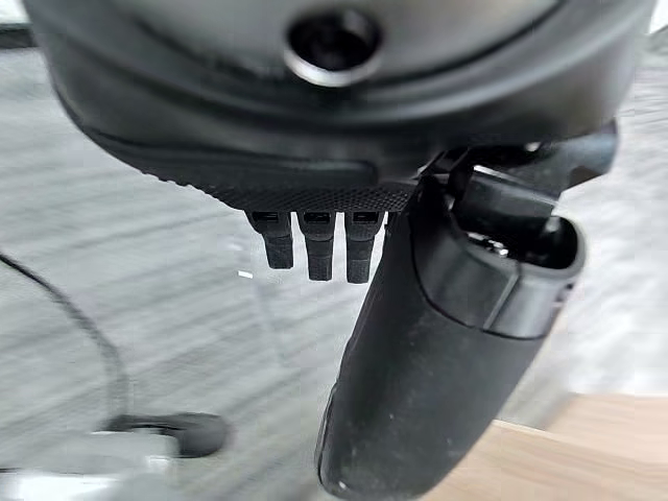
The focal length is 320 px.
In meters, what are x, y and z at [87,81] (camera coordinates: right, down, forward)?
(-0.038, -0.026, 0.046)

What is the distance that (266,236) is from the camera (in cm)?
15.6

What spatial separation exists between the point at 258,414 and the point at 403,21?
2.106 ft

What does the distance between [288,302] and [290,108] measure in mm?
607

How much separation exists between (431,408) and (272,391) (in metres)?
0.594

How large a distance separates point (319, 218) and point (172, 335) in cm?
50.7

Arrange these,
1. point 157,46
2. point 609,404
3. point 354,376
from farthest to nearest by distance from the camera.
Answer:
point 609,404
point 354,376
point 157,46

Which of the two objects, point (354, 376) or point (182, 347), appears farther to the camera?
point (182, 347)

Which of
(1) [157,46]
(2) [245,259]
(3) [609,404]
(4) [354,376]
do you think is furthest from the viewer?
(3) [609,404]

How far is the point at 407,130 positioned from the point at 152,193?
0.609 m

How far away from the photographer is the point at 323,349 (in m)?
0.654

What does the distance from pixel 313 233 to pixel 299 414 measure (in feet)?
1.861

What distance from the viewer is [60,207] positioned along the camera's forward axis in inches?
18.67

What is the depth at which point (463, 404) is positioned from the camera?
0.202ft

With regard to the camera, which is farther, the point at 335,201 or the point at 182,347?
the point at 182,347

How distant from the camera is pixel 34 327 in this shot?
44.1 centimetres

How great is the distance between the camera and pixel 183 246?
1.816 ft

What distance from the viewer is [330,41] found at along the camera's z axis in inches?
1.66

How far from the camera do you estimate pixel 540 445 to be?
0.355m

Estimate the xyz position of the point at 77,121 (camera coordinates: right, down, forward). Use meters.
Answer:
(-0.047, -0.025, 0.055)

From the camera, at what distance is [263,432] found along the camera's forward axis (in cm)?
57.8

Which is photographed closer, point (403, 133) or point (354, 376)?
point (403, 133)

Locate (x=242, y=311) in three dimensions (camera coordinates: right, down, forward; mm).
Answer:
(-197, 90, 590)
